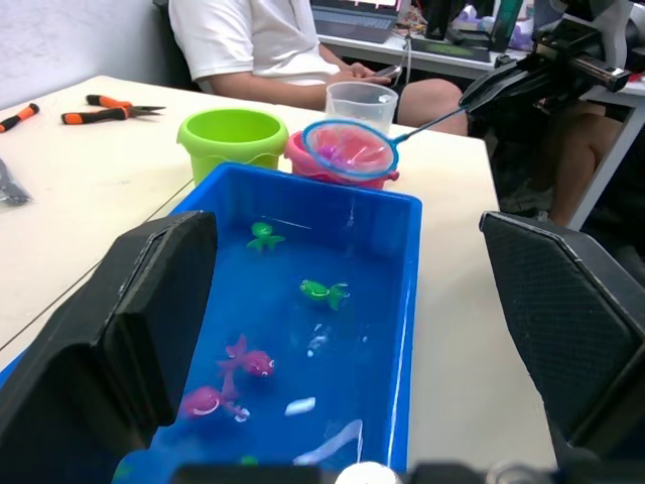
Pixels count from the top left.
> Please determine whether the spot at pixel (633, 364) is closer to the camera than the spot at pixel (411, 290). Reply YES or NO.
YES
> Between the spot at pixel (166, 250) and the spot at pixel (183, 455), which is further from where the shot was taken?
the spot at pixel (183, 455)
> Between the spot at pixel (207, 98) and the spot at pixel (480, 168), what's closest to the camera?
the spot at pixel (480, 168)
